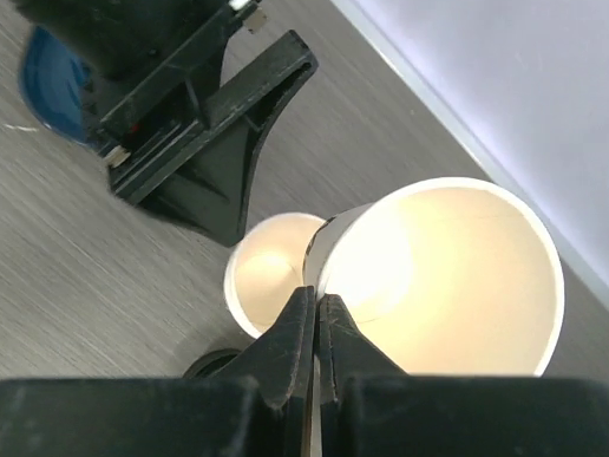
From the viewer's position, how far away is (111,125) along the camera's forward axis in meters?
0.193

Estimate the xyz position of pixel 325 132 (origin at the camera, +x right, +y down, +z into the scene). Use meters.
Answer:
(0.022, -0.101, 0.492)

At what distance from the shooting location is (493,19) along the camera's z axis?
446mm

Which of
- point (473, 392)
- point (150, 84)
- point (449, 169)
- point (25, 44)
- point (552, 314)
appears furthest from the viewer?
point (449, 169)

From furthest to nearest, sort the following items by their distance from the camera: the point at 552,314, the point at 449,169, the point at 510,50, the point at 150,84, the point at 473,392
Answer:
the point at 449,169, the point at 510,50, the point at 150,84, the point at 552,314, the point at 473,392

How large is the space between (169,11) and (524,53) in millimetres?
387

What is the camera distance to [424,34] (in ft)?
1.676

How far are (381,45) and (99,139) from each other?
0.417m

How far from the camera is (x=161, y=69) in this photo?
18.5cm

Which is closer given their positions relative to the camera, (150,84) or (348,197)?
(150,84)

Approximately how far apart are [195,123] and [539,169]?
0.471 metres

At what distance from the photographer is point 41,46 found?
39.5cm

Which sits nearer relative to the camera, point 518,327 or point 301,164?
point 518,327

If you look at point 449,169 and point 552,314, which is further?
point 449,169

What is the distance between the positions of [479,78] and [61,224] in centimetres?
44.1

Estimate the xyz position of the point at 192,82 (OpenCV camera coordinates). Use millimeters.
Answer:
(-47, -62, 202)

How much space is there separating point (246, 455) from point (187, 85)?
0.184 meters

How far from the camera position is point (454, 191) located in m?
0.151

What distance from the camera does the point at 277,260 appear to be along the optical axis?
347 millimetres

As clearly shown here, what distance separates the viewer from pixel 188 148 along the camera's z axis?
19.3 centimetres

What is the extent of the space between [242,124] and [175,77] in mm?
34

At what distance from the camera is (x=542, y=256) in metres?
0.150

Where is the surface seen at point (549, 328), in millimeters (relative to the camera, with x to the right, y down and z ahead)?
(82, 34, 150)
